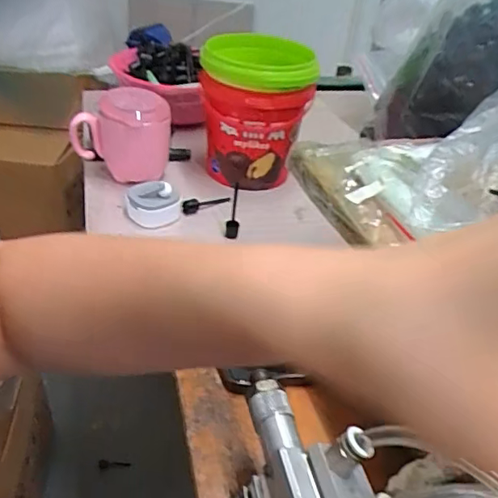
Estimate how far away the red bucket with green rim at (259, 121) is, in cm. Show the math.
Edges: (258, 33), (258, 190)
True size: about 18.6 cm
Size in pixels = 190 - 33 = 157 px
Focal length: about 510 px
Distance = focal length * true size / size in pixels = 510 * 18.6 / 157 = 60.4 cm
